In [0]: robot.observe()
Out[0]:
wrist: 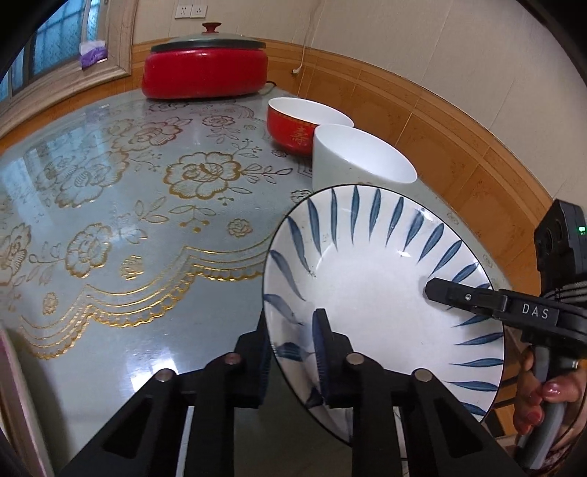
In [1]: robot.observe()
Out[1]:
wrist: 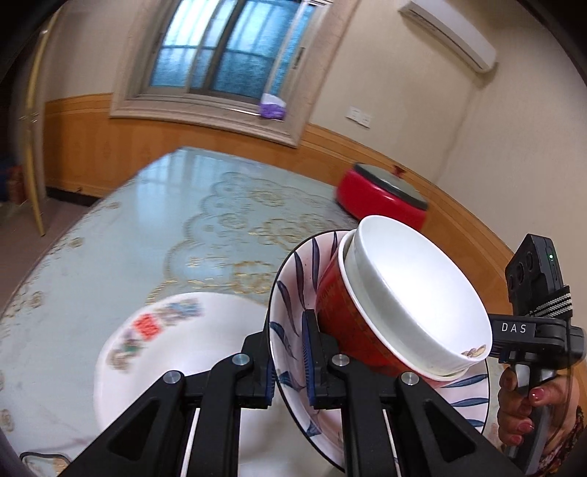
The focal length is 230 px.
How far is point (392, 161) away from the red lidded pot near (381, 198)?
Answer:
About 98.2 centimeters.
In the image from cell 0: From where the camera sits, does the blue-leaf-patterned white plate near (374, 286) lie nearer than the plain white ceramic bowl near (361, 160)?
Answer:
Yes.
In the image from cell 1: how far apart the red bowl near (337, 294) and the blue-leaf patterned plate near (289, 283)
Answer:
About 3.0 centimeters.
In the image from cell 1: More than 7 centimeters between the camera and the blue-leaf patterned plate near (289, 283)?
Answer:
Yes.
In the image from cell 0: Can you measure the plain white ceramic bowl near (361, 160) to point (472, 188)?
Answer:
About 79.5 centimeters.
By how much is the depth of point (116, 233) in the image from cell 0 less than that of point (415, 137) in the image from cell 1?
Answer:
105.8 centimeters.
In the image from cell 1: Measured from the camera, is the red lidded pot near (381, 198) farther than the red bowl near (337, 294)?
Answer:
Yes.
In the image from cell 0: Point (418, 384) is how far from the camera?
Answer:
About 6.0 centimeters.
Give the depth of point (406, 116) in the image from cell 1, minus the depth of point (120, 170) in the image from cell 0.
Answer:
92.5 centimeters.
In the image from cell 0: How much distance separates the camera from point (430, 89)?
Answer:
About 61.5 centimeters.
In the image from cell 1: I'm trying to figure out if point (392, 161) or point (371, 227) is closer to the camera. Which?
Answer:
Point (371, 227).
